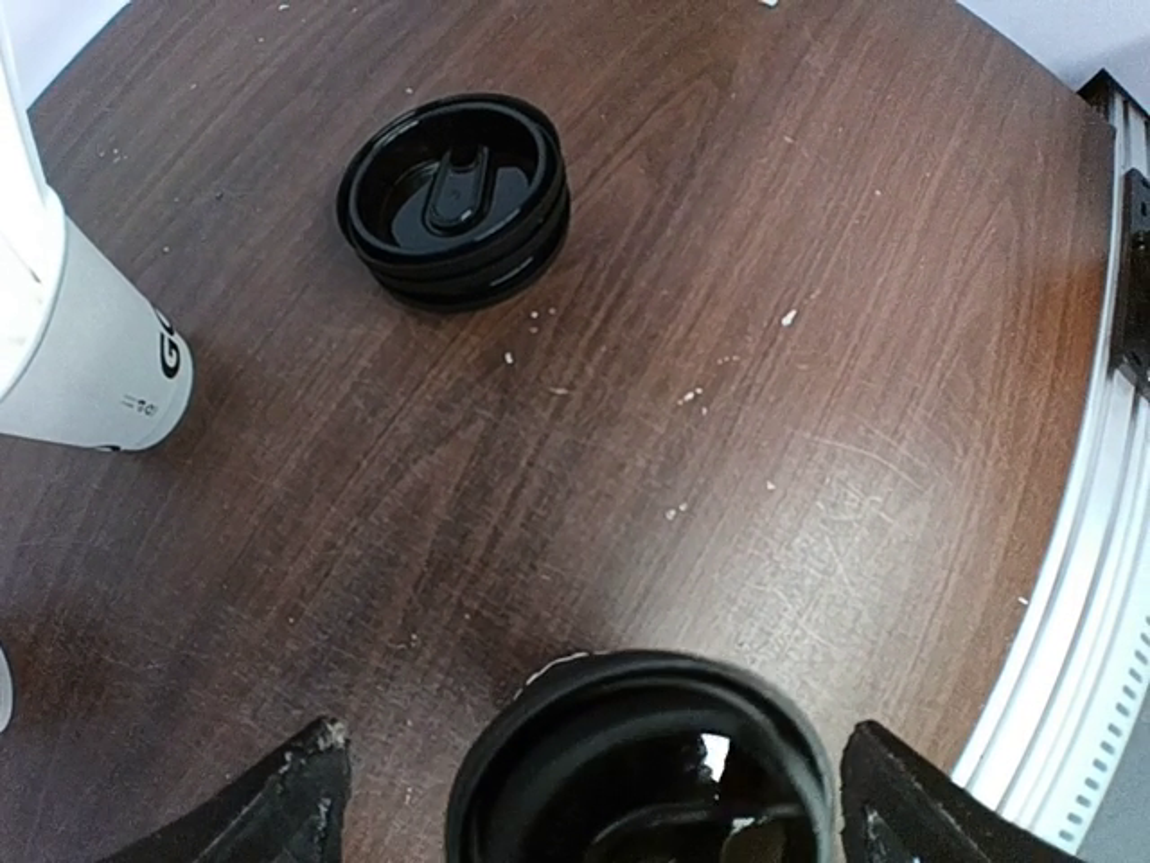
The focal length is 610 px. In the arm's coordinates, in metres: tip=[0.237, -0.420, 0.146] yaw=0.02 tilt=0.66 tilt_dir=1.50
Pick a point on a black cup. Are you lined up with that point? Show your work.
Black cup: at (629, 756)
Spot straight below the gripper: (594, 752)
Offset right in the image ≈ 0.007 m
Offset up in the image ≈ -0.001 m
Image right, in the arm's axes = (cos(yaw), sin(yaw)) = (cos(0.02), sin(0.02)) = (1.000, 0.020)
Image up, in the arm's axes = (-sin(yaw), cos(yaw)) = (-0.020, 1.000)
Move = offset right × image right + offset up × image up = 0.007 × (1.000, 0.020) + (-0.001) × (-0.020, 1.000) = (0.007, -0.001) m
Goal = tip + move = (0.237, -0.420) + (0.007, -0.001) = (0.244, -0.421) m
Length of the move = √(0.007² + (-0.001)²) = 0.007 m
Lined up (within 0.02 m)? 0.007 < 0.02, so yes
